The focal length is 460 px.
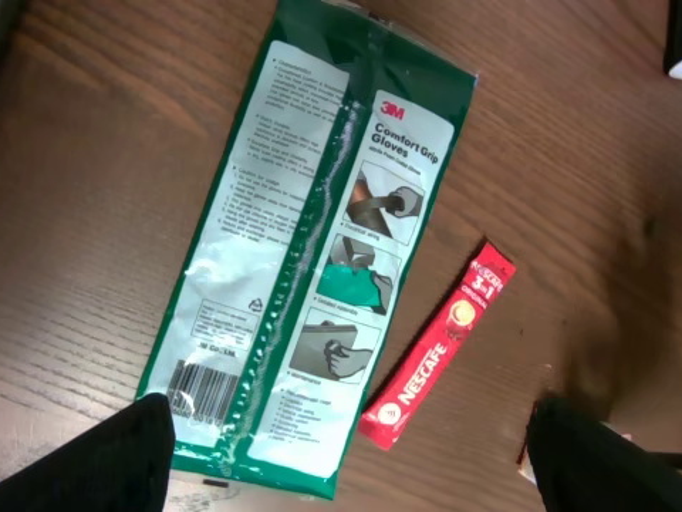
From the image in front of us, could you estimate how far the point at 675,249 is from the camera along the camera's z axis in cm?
37.8

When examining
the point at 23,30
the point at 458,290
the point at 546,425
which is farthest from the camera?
the point at 458,290

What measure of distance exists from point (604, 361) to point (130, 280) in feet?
1.165

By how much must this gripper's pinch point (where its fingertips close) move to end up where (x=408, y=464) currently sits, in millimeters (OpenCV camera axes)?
(47, 113, 230)

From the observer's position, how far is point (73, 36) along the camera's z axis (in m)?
0.254

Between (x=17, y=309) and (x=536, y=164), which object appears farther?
(x=536, y=164)

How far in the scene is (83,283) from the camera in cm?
26.3

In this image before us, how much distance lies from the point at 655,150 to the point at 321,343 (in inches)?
12.25

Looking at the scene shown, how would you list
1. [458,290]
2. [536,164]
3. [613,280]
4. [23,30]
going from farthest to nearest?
1. [613,280]
2. [536,164]
3. [458,290]
4. [23,30]

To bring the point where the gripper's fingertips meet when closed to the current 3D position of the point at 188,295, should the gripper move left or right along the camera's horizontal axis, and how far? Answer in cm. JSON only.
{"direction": "left", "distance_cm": 8.9}

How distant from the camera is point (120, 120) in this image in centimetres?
26.2

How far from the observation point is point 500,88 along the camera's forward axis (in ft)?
1.067

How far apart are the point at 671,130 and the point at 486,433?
11.25 inches

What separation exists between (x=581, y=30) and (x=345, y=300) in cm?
27.0

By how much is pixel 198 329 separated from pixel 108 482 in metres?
0.199

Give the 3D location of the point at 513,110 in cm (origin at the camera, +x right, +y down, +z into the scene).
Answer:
(12.4, -10.5, 32.9)

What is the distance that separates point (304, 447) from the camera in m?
0.285

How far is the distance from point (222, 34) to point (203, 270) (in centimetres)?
14.0

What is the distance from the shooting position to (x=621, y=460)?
66mm

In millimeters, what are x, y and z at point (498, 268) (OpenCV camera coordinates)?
(112, 9, 326)

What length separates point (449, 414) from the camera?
33.1 centimetres

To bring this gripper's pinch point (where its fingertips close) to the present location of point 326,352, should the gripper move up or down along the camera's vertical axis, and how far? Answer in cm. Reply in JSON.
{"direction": "down", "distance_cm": 2.5}

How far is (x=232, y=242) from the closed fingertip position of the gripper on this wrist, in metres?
0.192

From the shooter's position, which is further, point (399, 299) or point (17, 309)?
point (399, 299)

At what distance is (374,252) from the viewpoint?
0.288 meters

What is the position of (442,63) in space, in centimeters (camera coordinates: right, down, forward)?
(6.8, -12.9, 30.7)

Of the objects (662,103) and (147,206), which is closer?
(147,206)
